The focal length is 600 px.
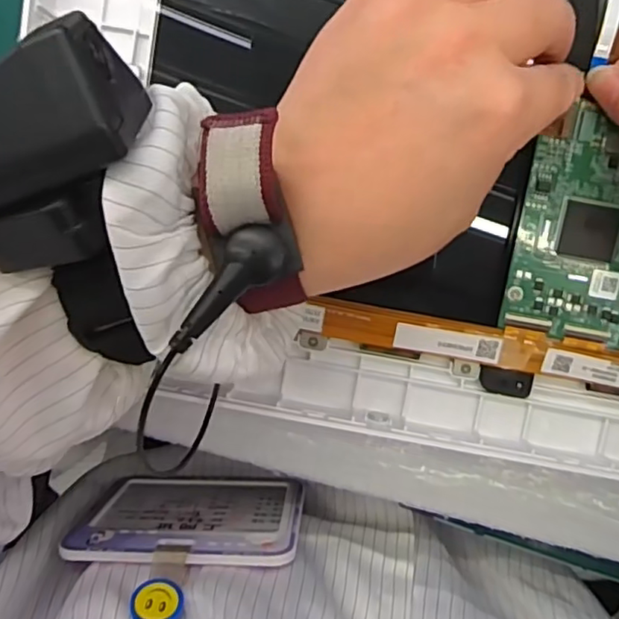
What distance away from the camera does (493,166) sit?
16.2cm

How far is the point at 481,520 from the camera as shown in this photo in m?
0.25

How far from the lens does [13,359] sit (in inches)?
6.67

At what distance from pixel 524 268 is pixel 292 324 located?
0.09 meters

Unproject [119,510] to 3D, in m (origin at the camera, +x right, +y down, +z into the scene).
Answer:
(-0.089, 0.094, 0.279)

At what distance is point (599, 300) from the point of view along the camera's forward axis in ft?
0.73

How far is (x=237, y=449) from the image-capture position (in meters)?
0.25

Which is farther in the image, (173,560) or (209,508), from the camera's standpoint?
(209,508)

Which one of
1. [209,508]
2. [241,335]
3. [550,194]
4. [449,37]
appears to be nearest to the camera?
[449,37]

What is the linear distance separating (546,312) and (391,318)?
57mm

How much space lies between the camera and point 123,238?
0.472 feet

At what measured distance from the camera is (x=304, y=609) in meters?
0.23

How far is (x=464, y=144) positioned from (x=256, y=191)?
0.06m

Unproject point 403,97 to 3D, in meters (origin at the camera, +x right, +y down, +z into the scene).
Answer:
(0.024, -0.055, 0.156)

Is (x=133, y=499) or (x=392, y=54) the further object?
(x=133, y=499)

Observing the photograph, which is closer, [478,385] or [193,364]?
[193,364]

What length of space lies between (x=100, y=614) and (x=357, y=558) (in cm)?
10.7

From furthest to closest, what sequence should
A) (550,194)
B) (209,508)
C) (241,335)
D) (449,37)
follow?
(209,508) → (550,194) → (241,335) → (449,37)

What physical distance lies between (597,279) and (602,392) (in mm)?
46

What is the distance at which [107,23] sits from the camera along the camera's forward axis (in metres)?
0.23

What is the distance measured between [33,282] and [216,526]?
148 mm

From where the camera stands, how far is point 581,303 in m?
0.22

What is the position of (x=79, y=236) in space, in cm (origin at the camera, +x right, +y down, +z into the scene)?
(-5.6, -1.8, 14.6)
